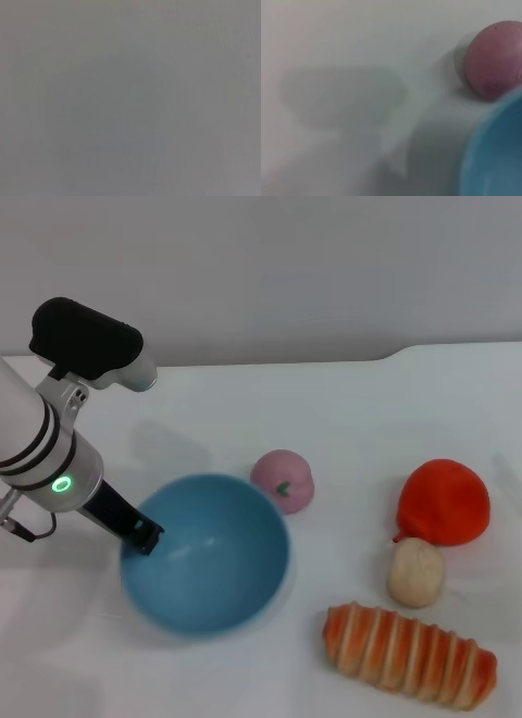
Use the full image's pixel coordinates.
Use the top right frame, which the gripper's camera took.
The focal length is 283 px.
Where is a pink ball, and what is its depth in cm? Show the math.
Position in the image: (503, 57)
Endpoints: (489, 26), (517, 87)
Span in the image = sqrt((517 - 489)^2 + (87 - 26)^2) = 67 px
Physical span ≈ 5.4 cm
Depth = focal length * physical span / span in the image = 283 * 5.4 / 67 = 22.8 cm
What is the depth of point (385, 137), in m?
0.237
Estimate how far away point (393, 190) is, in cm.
22.6
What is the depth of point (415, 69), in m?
0.257
